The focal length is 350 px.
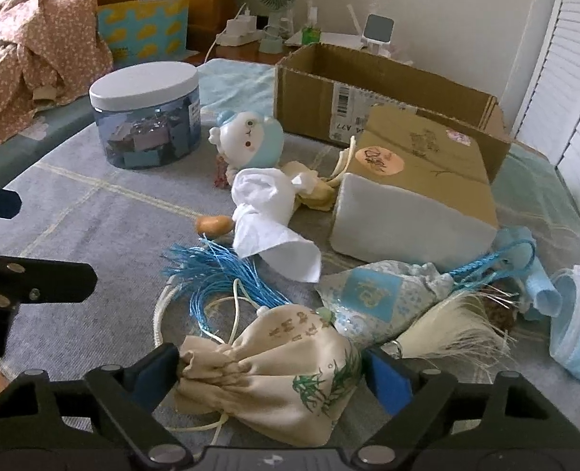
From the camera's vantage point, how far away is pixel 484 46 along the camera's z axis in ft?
2.534

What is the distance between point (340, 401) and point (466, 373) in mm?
95

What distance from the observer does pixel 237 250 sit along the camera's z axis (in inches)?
7.42

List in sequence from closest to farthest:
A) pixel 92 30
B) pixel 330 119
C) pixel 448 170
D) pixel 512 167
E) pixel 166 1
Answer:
pixel 448 170 → pixel 330 119 → pixel 512 167 → pixel 92 30 → pixel 166 1

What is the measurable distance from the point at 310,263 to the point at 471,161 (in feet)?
0.474

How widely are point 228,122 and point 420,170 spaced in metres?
0.134

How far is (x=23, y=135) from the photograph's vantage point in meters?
0.507

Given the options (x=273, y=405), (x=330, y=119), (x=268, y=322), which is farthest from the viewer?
(x=330, y=119)

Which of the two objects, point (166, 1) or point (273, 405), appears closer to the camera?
point (273, 405)

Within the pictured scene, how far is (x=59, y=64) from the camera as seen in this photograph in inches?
24.35

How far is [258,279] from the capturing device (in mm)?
195

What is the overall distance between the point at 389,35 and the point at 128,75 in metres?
0.638

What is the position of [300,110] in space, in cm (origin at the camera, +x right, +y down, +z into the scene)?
(1.1, -11.9, 32.4)

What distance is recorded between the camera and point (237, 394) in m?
0.115

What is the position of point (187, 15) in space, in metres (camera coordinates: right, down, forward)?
(-0.263, -0.596, 0.789)

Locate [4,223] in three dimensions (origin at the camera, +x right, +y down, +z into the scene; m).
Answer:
(-0.235, -0.017, 0.223)

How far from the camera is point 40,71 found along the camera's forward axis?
0.573 meters

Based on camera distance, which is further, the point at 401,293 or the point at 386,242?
the point at 386,242

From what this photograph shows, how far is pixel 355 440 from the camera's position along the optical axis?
0.458 ft

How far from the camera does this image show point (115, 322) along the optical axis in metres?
0.174

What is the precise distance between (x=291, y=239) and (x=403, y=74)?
12.36 inches

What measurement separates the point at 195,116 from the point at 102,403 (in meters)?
0.274

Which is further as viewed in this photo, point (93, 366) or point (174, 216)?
point (174, 216)
